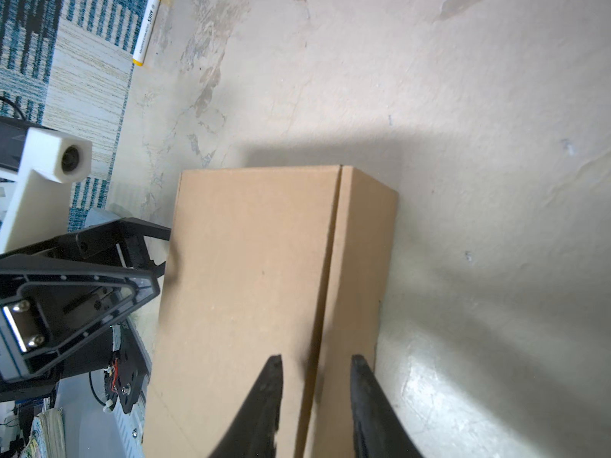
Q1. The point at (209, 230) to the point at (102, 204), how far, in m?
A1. About 0.597 metres.

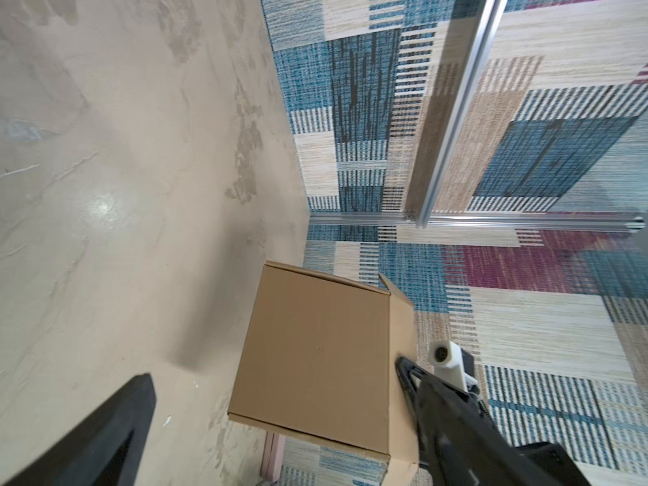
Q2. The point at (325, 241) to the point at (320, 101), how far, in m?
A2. About 0.451 metres.

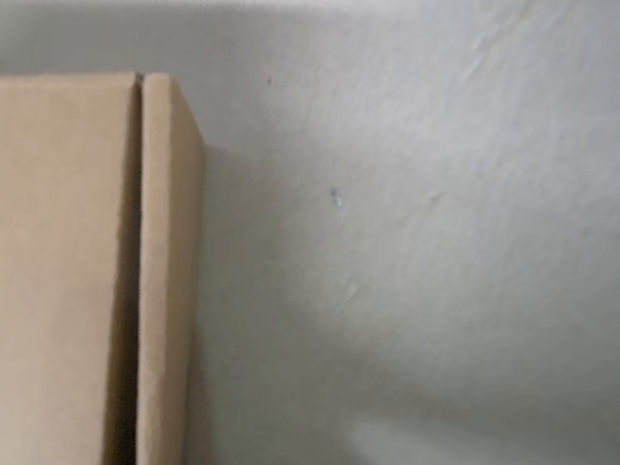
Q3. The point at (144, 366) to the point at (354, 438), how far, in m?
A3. About 0.054 metres.

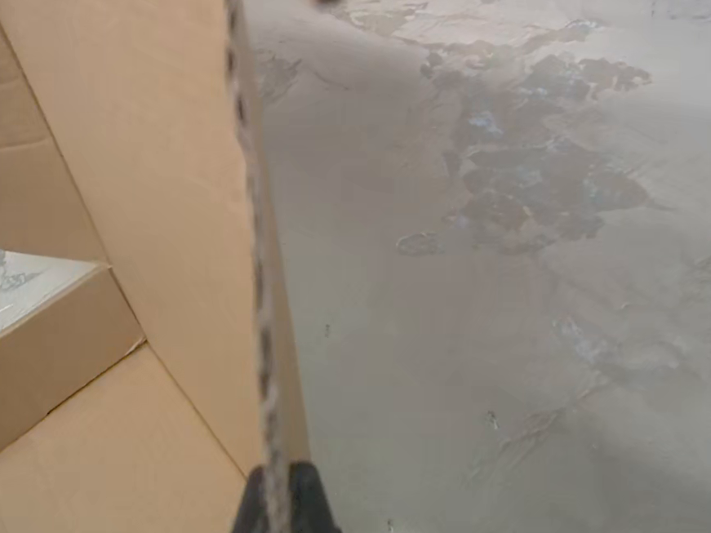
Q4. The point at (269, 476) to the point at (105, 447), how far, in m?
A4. About 0.193 metres.

